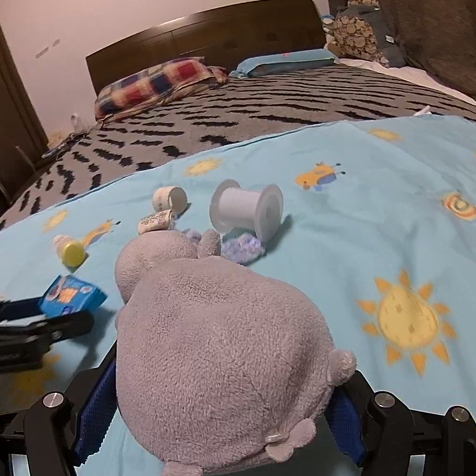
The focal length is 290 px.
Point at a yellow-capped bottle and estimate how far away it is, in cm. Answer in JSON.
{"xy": [72, 250], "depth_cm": 30.7}
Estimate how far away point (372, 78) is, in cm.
77.6
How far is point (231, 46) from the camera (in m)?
1.325
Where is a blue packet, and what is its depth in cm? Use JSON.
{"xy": [72, 297], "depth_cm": 22.5}
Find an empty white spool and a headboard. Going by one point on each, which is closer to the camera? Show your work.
Empty white spool: at (248, 208), depth ≈ 21.7 cm
Headboard: at (208, 33), depth ≈ 127.7 cm
Compare the depths: 21.7 < 127.7
Closer: empty white spool
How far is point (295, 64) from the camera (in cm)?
114.0
